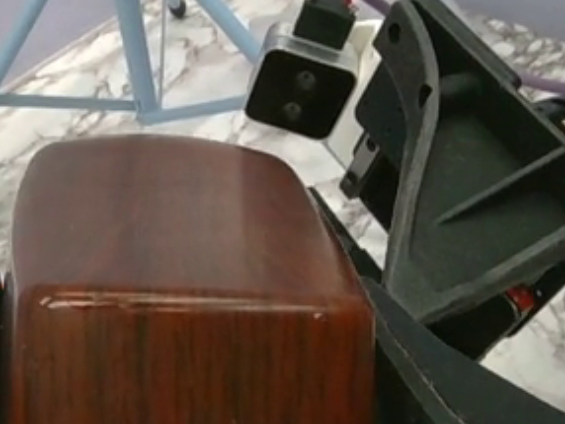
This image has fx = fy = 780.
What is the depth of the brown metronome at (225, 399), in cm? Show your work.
True span ≈ 5.1 cm
Opposite edges: (3, 394), (373, 403)
Apparent span = √((373 − 3)² + (403 − 394)²) = 370 px
Distance from the camera = focal length × true span ÷ apparent span = 780 × 5.1 ÷ 370 = 10.8 cm
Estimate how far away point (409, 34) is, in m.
0.26
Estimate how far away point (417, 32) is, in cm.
25.4
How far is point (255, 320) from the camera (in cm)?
10.7
